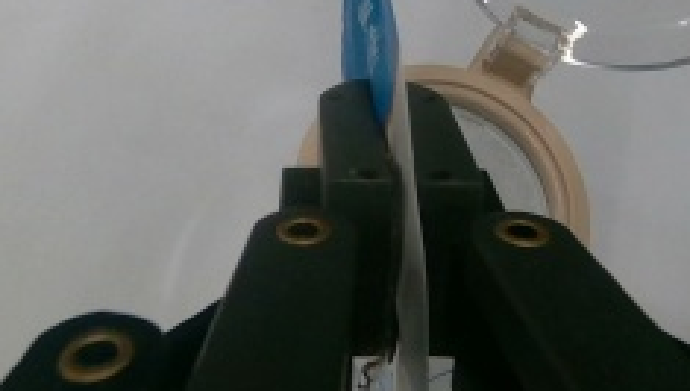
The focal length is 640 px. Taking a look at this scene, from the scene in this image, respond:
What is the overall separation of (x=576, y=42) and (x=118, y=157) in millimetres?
177

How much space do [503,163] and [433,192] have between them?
10.0 centimetres

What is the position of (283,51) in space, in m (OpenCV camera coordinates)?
(-0.027, -0.064, 0.278)

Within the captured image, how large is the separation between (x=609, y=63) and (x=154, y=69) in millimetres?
184

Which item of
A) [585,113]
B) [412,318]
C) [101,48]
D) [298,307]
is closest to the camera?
[298,307]

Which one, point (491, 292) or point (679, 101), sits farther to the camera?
point (679, 101)

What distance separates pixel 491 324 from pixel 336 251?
1.9 centimetres

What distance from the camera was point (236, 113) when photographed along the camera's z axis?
266 mm

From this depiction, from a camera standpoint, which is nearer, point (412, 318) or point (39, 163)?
point (412, 318)

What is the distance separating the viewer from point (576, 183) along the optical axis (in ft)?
0.568

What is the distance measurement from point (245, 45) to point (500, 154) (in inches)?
5.50

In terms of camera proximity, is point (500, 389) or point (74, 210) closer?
point (500, 389)

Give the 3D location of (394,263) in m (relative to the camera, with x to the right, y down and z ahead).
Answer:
(0.007, 0.009, 0.089)

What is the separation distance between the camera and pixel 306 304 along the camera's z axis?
6.7 centimetres

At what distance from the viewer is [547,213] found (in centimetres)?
17.8

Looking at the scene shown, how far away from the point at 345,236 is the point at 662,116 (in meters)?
0.269

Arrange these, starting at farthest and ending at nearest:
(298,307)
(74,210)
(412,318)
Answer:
1. (74,210)
2. (412,318)
3. (298,307)

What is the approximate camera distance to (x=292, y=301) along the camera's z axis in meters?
0.068

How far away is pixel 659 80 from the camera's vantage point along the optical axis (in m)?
0.304

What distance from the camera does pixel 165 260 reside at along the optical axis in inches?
9.58

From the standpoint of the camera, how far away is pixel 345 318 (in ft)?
0.214

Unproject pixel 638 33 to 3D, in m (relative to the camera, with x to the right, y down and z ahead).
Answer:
(0.072, -0.040, 0.154)

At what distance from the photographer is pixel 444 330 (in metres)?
0.087
